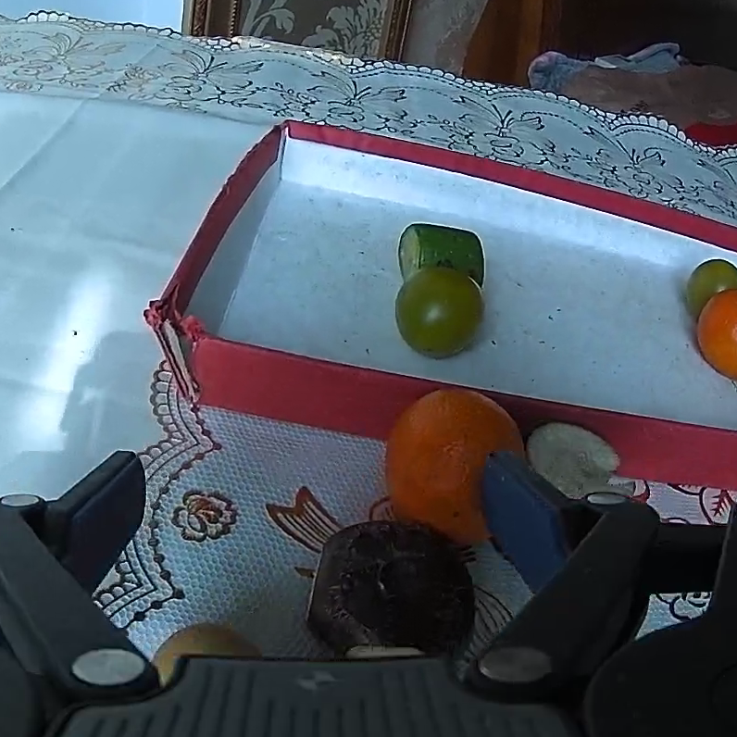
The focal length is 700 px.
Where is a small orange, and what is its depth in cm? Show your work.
Position in the image: (442, 439)
Edge pixels: (422, 522), (479, 393)
Size in pixels = √((479 − 422)² + (522 − 393)²) = 141 px
True size ≈ 3.7 cm
Depth = focal length × true size ÷ size in pixels = 700 × 3.7 ÷ 141 = 18.4 cm
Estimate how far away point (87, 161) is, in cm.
35.6
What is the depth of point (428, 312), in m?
0.247
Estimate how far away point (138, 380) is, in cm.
22.5
